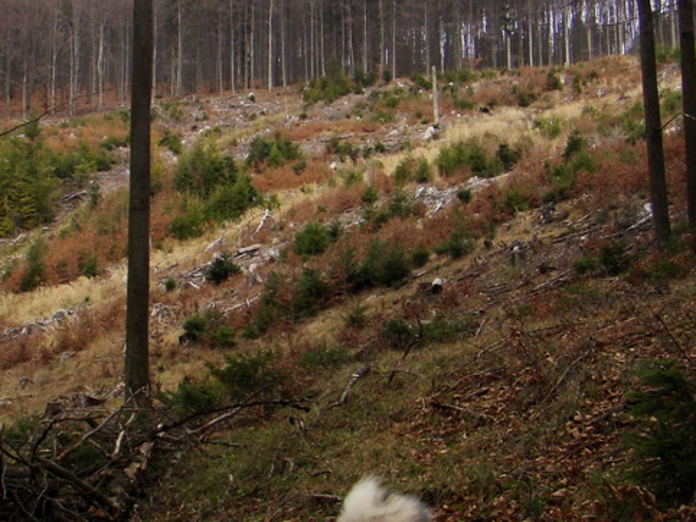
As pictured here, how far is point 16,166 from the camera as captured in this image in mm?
28944

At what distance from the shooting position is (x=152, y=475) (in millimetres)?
6134

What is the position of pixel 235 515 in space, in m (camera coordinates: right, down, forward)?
(-0.85, 1.91, 5.45)

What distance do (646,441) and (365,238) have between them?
13.8m

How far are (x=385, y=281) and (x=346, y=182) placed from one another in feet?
31.4

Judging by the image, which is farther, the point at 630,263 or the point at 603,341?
the point at 630,263

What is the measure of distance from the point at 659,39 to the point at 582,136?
41.1m

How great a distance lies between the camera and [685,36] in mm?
11009

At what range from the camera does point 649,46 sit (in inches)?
452

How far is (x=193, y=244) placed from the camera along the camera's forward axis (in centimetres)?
2226

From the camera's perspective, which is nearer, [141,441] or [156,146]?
[141,441]

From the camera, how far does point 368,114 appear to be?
38.9 meters

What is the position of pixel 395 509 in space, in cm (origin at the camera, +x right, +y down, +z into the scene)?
(21, 115, 346)

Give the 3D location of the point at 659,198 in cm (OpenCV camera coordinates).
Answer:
(455, -93, 1148)

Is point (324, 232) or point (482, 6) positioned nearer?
point (324, 232)

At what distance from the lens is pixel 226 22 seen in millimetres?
70341

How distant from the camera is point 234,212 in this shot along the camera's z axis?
78.7ft

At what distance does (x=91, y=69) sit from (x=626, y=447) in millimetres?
68611

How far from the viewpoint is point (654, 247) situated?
11.4 m

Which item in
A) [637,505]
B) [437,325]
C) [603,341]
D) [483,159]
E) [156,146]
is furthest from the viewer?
[156,146]

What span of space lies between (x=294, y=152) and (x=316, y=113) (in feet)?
44.6

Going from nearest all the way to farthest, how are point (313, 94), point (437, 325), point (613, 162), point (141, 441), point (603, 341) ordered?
1. point (141, 441)
2. point (603, 341)
3. point (437, 325)
4. point (613, 162)
5. point (313, 94)

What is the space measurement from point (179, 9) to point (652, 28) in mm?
61240
